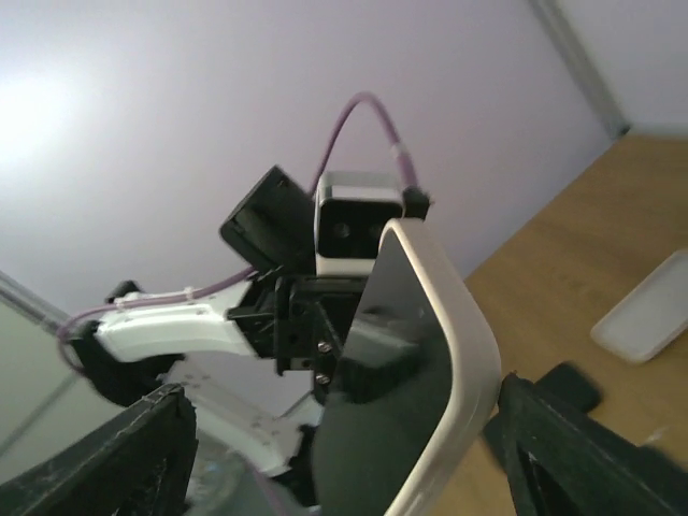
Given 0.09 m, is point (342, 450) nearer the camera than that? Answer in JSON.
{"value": false}
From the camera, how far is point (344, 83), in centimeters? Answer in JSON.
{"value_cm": 72}
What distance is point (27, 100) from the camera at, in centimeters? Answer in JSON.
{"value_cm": 66}
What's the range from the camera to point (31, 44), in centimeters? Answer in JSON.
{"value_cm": 63}
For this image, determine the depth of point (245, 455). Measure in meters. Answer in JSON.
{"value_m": 0.54}
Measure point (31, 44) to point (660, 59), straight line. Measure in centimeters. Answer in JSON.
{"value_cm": 95}
